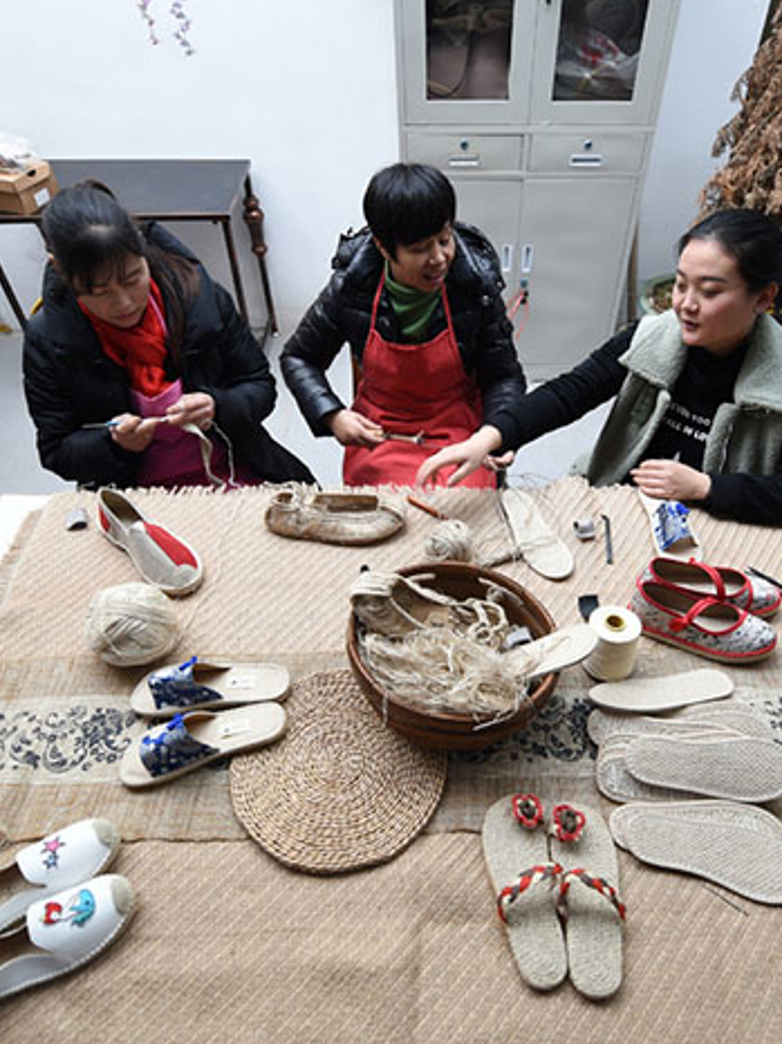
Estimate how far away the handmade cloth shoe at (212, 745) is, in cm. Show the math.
Edges: (118, 770), (285, 708)
Physical size parallel to the image plane ≈ 26.5 cm
Apparent size = √((285 − 118)² + (770 − 708)²) = 178 px
Focal length ≈ 730 px
Distance = focal length × physical size ÷ apparent size = 730 × 26.5 ÷ 178 = 108.7 cm
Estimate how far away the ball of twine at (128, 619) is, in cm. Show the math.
Edges: (86, 624), (180, 624)
Physical size parallel to the image plane ≈ 15.2 cm
Apparent size = 180 − 86 = 94 px
Distance = focal length × physical size ÷ apparent size = 730 × 15.2 ÷ 94 = 118.0 cm
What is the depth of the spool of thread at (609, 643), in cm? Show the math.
Edges: (612, 604), (612, 682)
Physical size parallel to the image plane ≈ 12.3 cm
Apparent size = 682 − 604 = 78 px
Distance = focal length × physical size ÷ apparent size = 730 × 12.3 ÷ 78 = 115.1 cm
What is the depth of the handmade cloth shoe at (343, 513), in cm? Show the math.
Edges: (264, 514), (405, 521)
Physical size parallel to the image plane ≈ 28.2 cm
Apparent size = √((405 − 264)² + (521 − 514)²) = 141 px
Distance = focal length × physical size ÷ apparent size = 730 × 28.2 ÷ 141 = 146.0 cm
